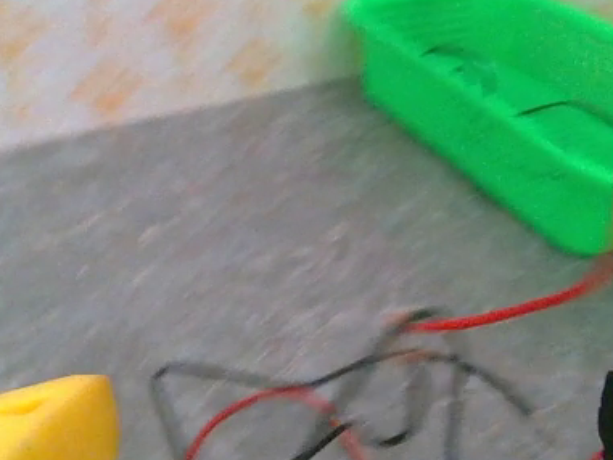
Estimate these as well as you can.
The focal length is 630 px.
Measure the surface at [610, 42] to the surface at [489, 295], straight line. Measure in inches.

13.6 in

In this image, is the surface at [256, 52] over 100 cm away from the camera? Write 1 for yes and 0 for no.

0

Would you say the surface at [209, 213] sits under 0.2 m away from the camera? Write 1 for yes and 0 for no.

0

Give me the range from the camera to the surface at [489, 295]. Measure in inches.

17.7 in

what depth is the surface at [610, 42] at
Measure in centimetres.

61.8 cm

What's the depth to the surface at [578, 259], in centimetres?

48.7 cm

